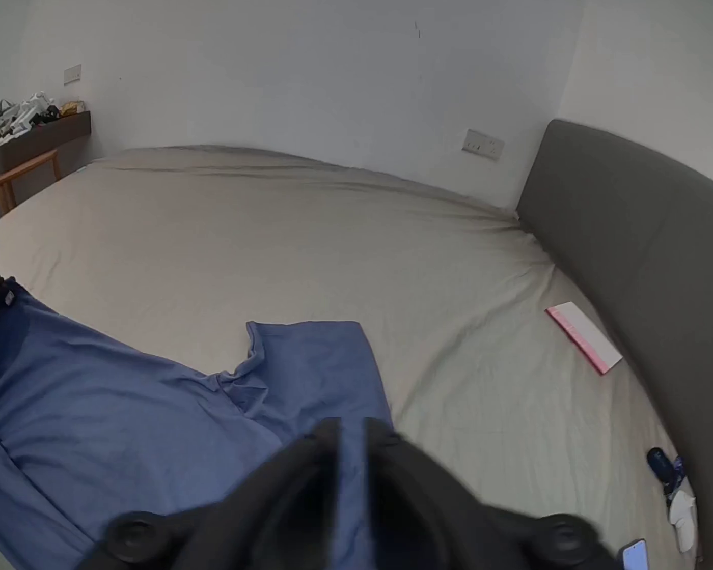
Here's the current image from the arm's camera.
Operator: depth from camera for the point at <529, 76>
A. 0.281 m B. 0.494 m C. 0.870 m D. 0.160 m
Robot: C. 0.870 m
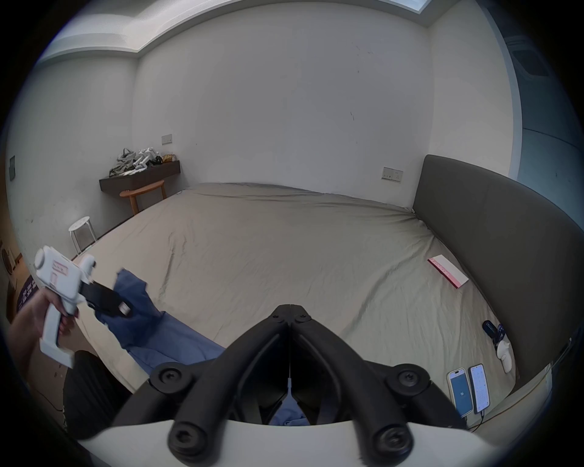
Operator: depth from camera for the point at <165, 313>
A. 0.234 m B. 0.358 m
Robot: B. 0.358 m
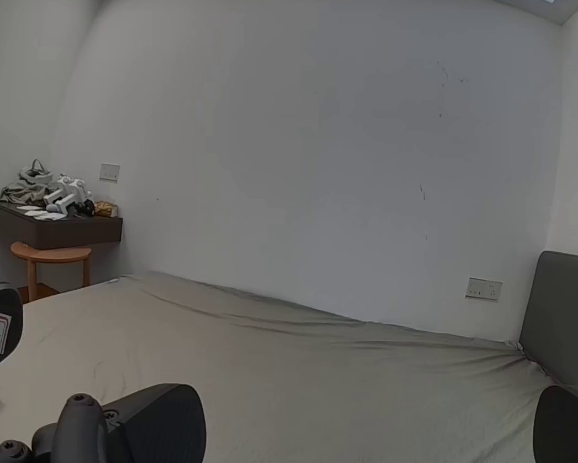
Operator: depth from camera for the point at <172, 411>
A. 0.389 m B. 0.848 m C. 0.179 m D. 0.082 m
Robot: D. 0.082 m
